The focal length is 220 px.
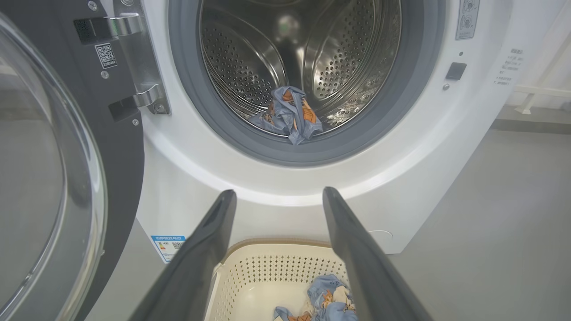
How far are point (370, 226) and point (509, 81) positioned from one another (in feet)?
1.10

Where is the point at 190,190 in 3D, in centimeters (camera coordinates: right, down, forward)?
(-15.2, 5.9, 35.9)

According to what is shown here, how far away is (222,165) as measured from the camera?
35.6 cm

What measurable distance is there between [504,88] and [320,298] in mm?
459

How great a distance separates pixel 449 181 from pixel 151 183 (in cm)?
51.4

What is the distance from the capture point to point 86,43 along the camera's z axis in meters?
0.17

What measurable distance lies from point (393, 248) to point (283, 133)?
16.05 inches

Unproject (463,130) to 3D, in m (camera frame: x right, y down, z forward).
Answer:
(0.273, -0.035, 0.328)

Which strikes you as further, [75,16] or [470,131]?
[470,131]

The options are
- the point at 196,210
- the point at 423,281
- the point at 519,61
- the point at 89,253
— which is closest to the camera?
the point at 89,253

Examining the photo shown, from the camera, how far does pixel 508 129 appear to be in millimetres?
1128

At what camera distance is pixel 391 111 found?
1.059 ft

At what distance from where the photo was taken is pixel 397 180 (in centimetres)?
38.3

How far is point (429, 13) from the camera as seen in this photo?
0.794 feet

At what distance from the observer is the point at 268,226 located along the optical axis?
43.6cm

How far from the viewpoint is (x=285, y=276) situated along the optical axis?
491mm

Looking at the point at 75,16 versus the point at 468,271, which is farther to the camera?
the point at 468,271

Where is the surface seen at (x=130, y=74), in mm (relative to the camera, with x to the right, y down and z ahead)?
(-157, -82, 223)

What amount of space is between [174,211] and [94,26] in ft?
0.98

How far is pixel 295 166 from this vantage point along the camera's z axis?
372 millimetres

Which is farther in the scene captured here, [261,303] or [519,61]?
[261,303]

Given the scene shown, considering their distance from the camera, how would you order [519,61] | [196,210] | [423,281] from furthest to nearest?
[423,281] > [196,210] > [519,61]

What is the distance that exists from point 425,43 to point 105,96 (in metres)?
0.35
